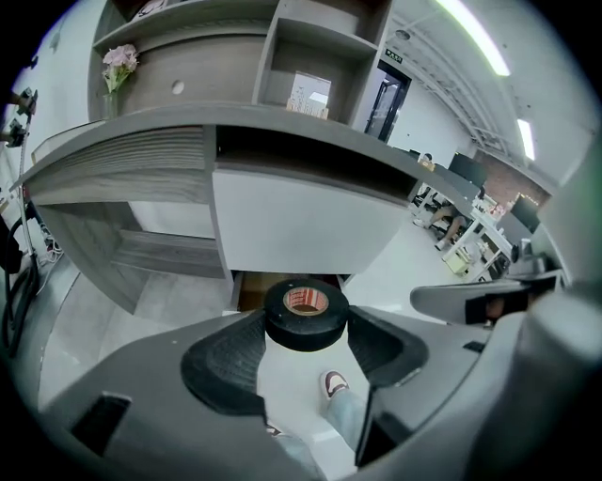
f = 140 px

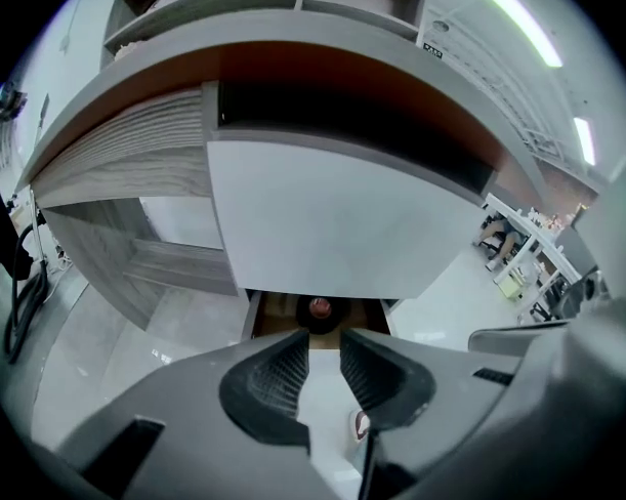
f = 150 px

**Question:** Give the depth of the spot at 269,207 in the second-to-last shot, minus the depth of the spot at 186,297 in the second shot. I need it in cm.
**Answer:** -29.5 cm

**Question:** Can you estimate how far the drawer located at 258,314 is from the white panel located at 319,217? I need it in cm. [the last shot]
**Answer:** 15.7 cm

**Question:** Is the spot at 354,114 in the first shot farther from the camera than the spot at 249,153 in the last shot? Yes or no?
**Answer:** Yes

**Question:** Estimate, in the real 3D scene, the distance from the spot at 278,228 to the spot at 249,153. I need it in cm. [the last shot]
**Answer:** 4.3 cm

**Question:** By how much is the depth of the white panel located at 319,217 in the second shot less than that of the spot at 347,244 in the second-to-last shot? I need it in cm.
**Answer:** 6.9 cm

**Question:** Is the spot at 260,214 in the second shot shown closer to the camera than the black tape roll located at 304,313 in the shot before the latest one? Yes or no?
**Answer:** Yes

